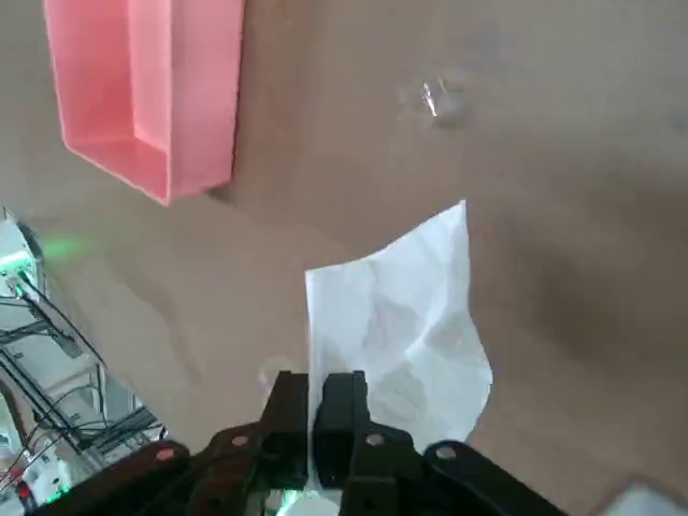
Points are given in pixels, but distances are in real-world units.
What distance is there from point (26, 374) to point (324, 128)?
1.845 metres

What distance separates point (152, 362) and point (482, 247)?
29.35 inches

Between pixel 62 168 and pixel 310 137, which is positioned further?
pixel 62 168

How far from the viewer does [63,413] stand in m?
1.539

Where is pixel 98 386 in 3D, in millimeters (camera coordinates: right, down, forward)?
(-1790, 893, 2963)

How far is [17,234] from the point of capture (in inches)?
40.36

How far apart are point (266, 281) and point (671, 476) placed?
48.0cm

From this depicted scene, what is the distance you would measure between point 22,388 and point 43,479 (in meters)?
0.363

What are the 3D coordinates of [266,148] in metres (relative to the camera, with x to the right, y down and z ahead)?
(-0.100, -0.139, 0.510)

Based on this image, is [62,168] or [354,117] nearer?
[354,117]

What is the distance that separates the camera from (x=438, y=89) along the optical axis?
374 mm

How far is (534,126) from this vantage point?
33.9cm

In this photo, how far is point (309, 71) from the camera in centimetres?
44.3

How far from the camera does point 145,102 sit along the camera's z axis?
2.007ft

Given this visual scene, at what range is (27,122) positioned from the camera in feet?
2.816

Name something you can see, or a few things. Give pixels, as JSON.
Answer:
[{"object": "white tissue", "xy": [403, 324]}]

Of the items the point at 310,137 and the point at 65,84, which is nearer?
the point at 310,137

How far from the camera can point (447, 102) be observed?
1.220 feet
